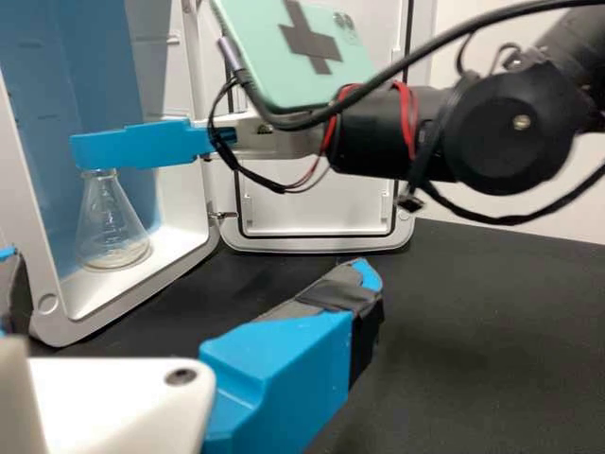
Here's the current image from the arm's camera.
What is the Euclidean distance between pixel (38, 176) and the flask at (112, 222)? Use a full sentence.
The distance from pixel (38, 176) to the flask at (112, 222) is 14.9 cm.
Please report the distance between the lens and the flask at (112, 222). Use a full sentence.
The distance from the camera to the flask at (112, 222) comes out to 49.5 cm.
Which is farther away in this picture, pixel (214, 236) or pixel (248, 300)? Use a full sentence.
In terms of distance to the camera, between pixel (214, 236) and pixel (248, 300) the larger belongs to pixel (214, 236).
Looking at this photo, what's the depth of pixel (184, 21)? Use a full sentence.
As far as I can tell, pixel (184, 21) is 46.9 cm from the camera.
What distance separates pixel (214, 236) from pixel (438, 296)? Use a full sentence.
The actual distance between pixel (214, 236) and pixel (438, 296) is close to 29.4 cm.
How much is the distance from pixel (248, 300) to pixel (213, 303)? Use a full sentence.
The 3D distance between pixel (248, 300) and pixel (213, 303) comes to 3.9 cm.
Estimate how far from the lens pixel (38, 176) is. Use a full sentence.
Along the camera's viewing axis, pixel (38, 176) is 55.6 cm out.
How far off is pixel (213, 303) from whoever took this picture? Use a full sentence.
The camera depth at pixel (213, 303) is 47.4 cm.
